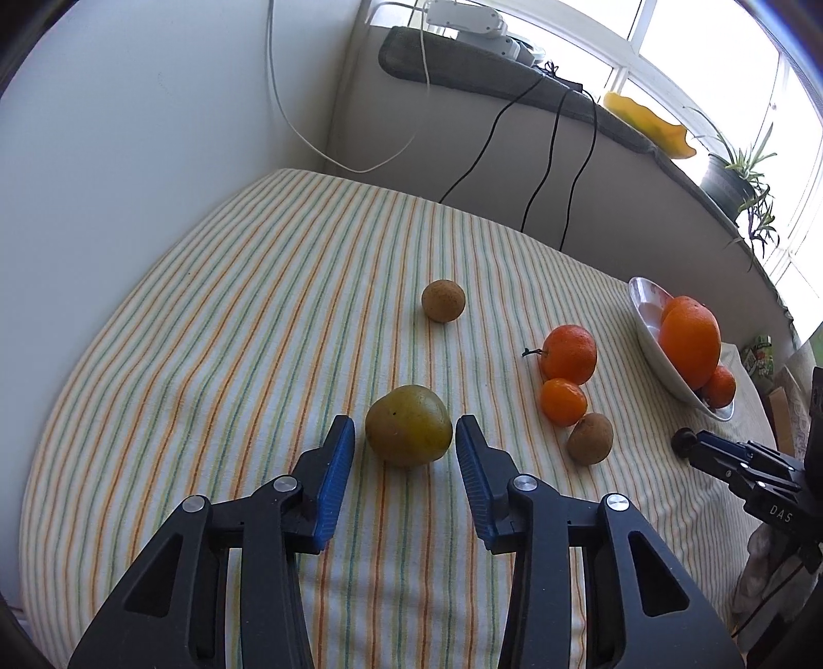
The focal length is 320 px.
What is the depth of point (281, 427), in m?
0.117
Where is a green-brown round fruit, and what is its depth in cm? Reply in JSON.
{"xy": [592, 435], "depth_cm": 13.2}
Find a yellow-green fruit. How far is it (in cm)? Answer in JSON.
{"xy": [407, 423], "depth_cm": 10.6}
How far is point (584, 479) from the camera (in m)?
0.134
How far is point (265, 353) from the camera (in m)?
0.138
